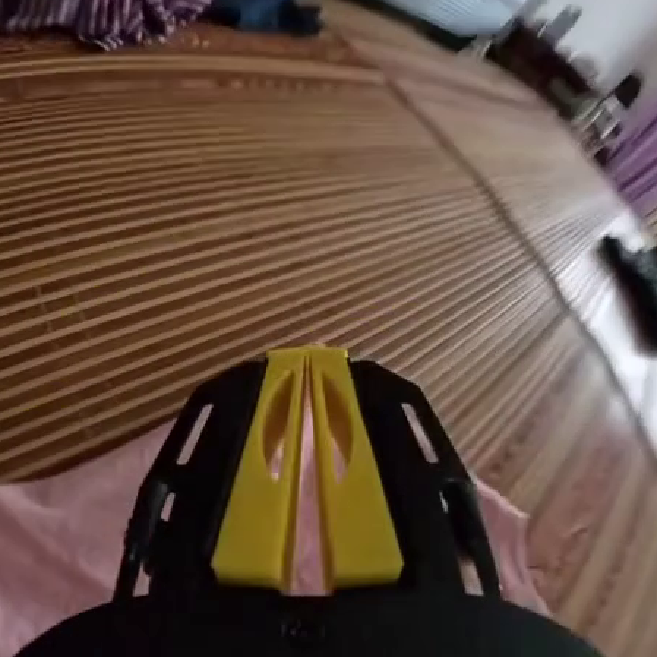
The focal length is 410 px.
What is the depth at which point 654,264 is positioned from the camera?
871 millimetres

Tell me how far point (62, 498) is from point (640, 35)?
3.962 metres

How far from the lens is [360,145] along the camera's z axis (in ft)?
1.572

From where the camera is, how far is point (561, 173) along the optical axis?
93.2 centimetres

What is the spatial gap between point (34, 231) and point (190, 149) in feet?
0.538

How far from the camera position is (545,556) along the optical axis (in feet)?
1.036

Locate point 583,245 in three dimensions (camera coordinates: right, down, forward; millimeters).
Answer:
(512, -160, 727)

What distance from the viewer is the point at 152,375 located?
240 mm

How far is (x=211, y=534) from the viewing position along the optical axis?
6.4cm

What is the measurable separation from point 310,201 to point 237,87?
187 millimetres

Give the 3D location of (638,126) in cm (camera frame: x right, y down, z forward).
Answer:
(270.9, -168.2, 271.0)

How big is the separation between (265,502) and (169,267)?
0.799 feet

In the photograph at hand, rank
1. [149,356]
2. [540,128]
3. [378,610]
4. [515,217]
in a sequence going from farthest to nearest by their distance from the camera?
[540,128] > [515,217] > [149,356] > [378,610]

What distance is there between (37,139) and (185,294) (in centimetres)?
19.2

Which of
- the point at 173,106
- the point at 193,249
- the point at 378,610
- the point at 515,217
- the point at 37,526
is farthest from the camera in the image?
the point at 515,217

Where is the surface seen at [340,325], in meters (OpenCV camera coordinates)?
(0.010, -0.002, 0.331)

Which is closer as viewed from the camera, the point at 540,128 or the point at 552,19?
the point at 540,128

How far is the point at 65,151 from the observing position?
0.275 m

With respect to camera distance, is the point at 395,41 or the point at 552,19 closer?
the point at 395,41

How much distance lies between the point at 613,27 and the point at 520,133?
7.437 feet

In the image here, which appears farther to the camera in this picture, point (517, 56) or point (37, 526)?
point (517, 56)

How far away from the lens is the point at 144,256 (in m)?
0.273

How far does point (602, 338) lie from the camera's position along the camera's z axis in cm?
56.2
